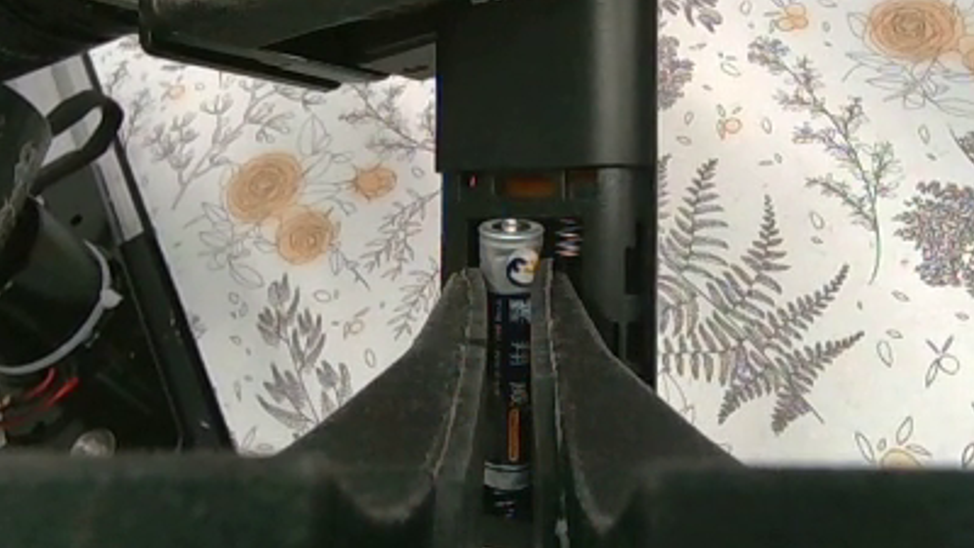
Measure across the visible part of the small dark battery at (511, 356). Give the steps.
True size ≈ 4.4 cm
Edges: (511, 220), (511, 517)
Size in pixels = 517 - 220 = 297 px
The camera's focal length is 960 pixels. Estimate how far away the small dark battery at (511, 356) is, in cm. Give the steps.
Distance = focal length * true size / size in pixels = 960 * 4.4 / 297 = 14.2 cm
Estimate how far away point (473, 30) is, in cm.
15.3
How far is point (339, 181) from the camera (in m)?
0.441
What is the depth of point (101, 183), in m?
0.474
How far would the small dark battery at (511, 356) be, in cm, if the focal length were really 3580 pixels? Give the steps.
Distance = focal length * true size / size in pixels = 3580 * 4.4 / 297 = 53.0 cm
